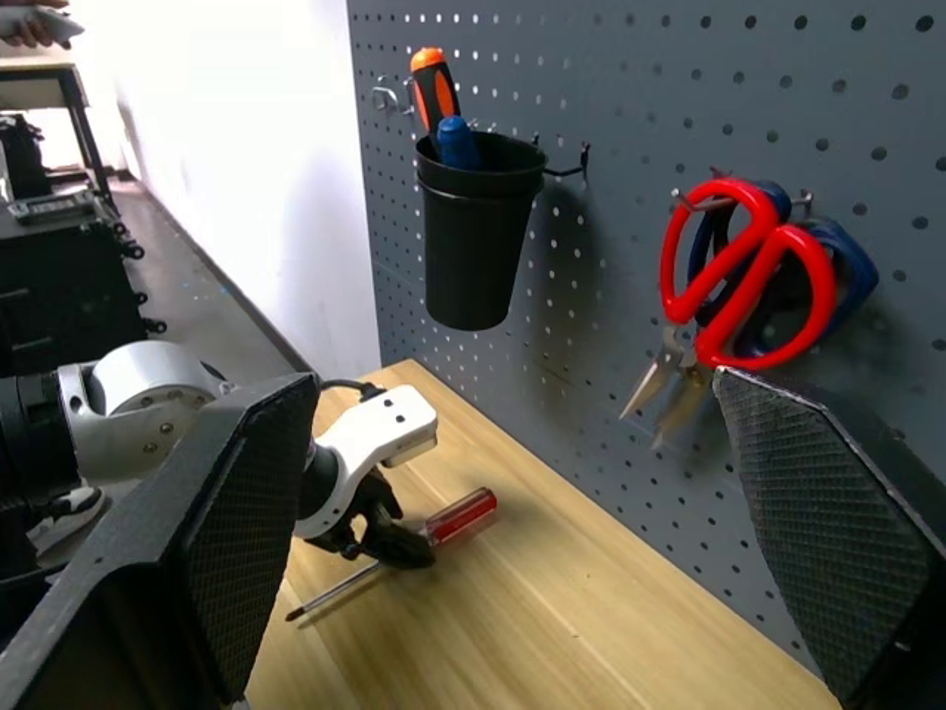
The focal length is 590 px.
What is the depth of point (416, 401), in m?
0.41
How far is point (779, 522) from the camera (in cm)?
8.5
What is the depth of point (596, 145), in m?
0.37
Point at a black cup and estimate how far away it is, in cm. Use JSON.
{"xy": [478, 210], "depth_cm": 35.0}
